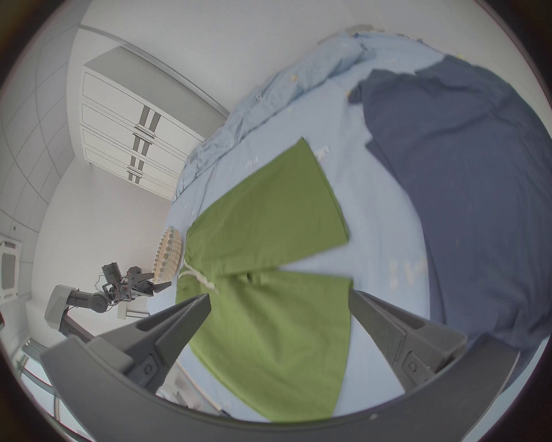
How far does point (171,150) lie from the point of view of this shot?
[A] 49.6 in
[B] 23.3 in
A

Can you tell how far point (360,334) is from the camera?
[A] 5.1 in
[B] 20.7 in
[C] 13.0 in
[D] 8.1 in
A

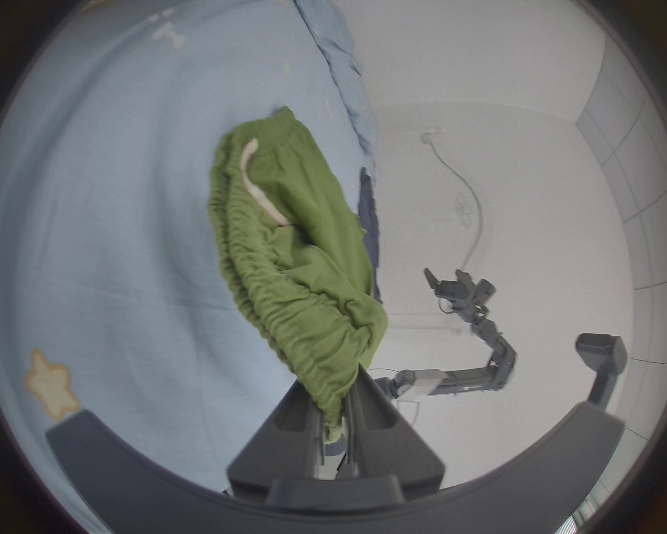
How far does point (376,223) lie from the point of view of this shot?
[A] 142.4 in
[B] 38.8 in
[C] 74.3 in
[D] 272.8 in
B

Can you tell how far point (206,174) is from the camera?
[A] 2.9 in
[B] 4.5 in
B

